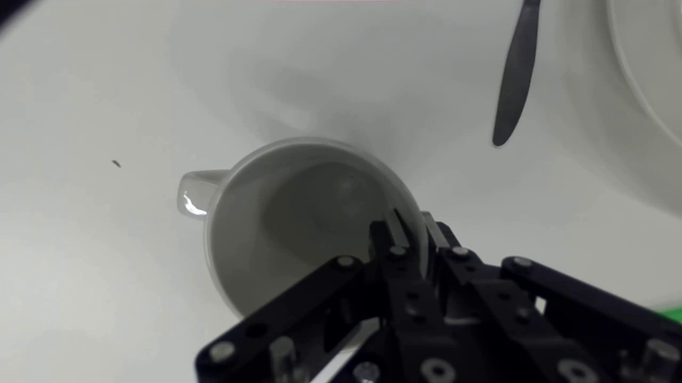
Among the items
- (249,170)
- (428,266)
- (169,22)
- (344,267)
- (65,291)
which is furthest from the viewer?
(65,291)

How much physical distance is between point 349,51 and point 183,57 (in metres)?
0.113

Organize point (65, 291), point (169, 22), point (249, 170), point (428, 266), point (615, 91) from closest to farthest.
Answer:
point (428, 266)
point (249, 170)
point (615, 91)
point (169, 22)
point (65, 291)

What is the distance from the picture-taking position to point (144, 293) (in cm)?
28.3

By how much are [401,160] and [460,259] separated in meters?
0.138

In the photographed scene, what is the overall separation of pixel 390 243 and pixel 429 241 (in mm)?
14

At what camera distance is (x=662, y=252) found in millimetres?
249

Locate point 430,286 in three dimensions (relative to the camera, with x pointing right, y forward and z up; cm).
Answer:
(2.4, 10.5, -2.5)

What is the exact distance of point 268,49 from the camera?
0.260 m

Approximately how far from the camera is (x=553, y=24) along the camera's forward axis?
0.797ft

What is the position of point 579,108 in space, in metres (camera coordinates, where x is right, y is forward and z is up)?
(0.149, 0.246, 0.053)

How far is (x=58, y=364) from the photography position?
0.967ft

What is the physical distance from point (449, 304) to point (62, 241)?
0.288 metres

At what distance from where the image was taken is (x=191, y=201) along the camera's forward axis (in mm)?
208

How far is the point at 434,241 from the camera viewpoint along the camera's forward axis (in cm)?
14.1

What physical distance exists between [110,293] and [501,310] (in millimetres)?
286

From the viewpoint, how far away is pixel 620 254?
251mm

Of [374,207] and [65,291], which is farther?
[65,291]

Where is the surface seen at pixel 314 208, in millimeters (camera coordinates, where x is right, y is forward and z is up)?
(-18, 255, -10)

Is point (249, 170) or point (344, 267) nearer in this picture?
point (344, 267)

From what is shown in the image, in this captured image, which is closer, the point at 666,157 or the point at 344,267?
the point at 344,267

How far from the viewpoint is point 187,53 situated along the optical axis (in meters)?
0.265

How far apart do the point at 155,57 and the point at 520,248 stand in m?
0.277
